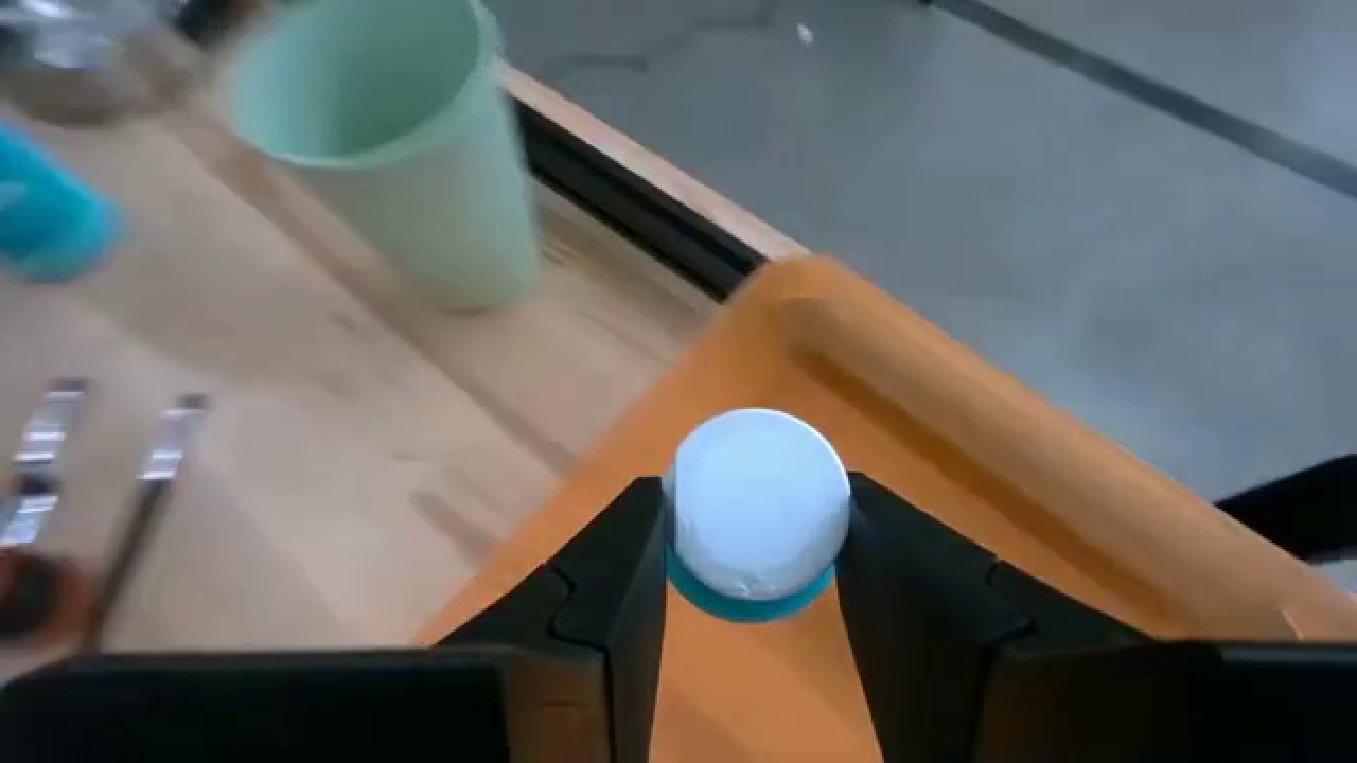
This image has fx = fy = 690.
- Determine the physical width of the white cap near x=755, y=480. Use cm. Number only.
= 2.4
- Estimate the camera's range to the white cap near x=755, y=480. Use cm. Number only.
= 9.4
